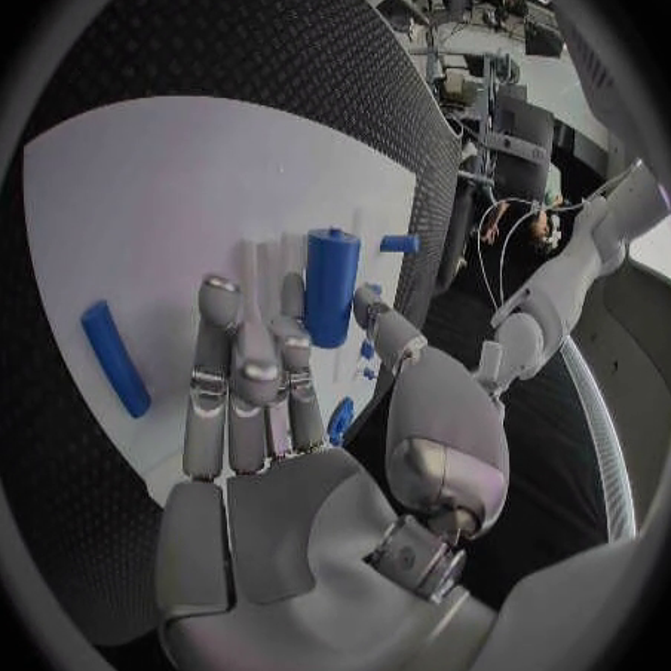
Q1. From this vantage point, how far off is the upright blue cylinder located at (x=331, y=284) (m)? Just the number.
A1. 0.115

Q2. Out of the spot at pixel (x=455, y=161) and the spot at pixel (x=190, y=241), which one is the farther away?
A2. spot at pixel (x=455, y=161)

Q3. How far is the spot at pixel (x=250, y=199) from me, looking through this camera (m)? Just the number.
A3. 0.101

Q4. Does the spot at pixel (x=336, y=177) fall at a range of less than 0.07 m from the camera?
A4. no

